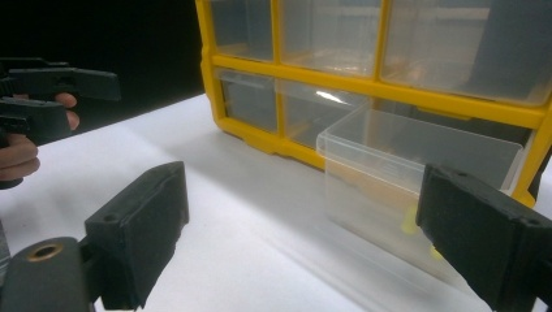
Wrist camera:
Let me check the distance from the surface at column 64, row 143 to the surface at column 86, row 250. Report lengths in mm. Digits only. 485
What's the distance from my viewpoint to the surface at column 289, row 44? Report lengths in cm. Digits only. 31.1
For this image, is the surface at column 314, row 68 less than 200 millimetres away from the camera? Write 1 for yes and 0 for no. 0
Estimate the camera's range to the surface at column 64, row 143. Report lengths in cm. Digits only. 44.7
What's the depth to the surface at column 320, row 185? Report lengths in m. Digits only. 0.327
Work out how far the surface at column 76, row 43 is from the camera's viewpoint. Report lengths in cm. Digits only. 44.6
